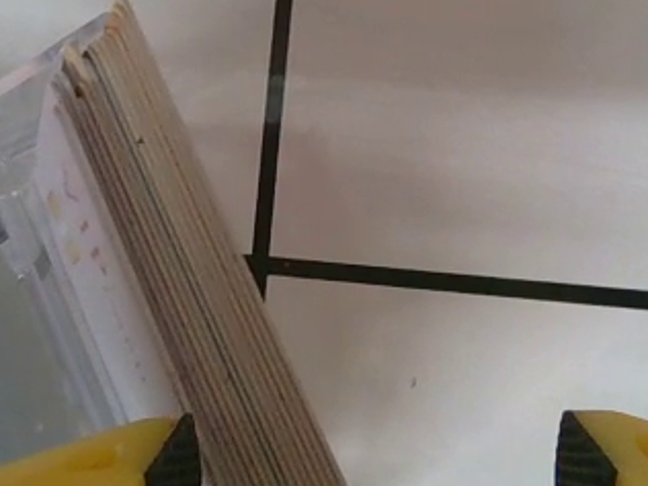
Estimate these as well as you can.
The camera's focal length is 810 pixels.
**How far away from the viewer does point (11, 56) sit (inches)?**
7.5 in from the camera.

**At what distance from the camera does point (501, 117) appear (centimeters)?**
Somewhere near 17.3 cm.

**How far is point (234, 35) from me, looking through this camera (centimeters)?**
Around 18.2 cm.

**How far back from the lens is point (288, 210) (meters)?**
0.181 m, roughly.

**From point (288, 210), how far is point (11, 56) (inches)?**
About 3.0 in apart.

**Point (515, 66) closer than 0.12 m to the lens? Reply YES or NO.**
NO

